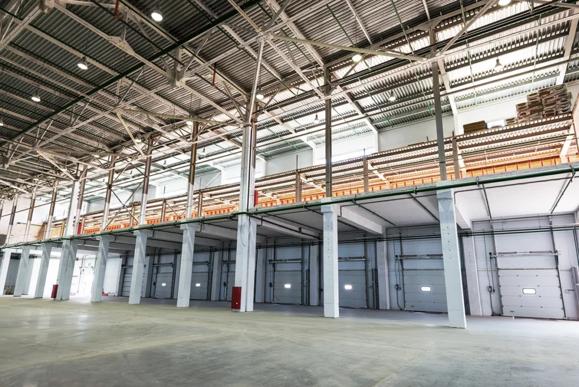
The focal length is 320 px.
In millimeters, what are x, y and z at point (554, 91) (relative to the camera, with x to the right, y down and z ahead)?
(11795, -4509, 14266)

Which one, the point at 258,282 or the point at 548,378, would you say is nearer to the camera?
the point at 548,378

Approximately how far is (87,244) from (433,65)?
3305 centimetres

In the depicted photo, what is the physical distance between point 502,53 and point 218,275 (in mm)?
27629

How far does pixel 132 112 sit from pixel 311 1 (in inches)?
474

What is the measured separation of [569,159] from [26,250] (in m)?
49.1

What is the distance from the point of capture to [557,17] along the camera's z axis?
1467cm

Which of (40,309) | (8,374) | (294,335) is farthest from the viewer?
(40,309)

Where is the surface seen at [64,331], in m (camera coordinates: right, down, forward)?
(-6.79, 4.18, 9.70)

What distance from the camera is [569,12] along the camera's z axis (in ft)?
45.5

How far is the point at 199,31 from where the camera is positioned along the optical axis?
48.6 ft

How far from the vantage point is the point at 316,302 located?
974 inches

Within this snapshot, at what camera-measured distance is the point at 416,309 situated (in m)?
21.0

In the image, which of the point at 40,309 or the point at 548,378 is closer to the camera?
the point at 548,378

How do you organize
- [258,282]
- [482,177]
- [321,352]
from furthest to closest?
[258,282] → [482,177] → [321,352]

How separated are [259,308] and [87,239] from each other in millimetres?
18957

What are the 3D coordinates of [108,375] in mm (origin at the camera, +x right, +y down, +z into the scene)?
(-2910, 2919, 5156)

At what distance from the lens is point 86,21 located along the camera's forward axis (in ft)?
48.3

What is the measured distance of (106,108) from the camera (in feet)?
74.3

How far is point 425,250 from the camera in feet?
70.9

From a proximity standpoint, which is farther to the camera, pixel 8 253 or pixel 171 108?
pixel 8 253

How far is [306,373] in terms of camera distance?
5.45 m

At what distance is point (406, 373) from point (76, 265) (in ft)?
171
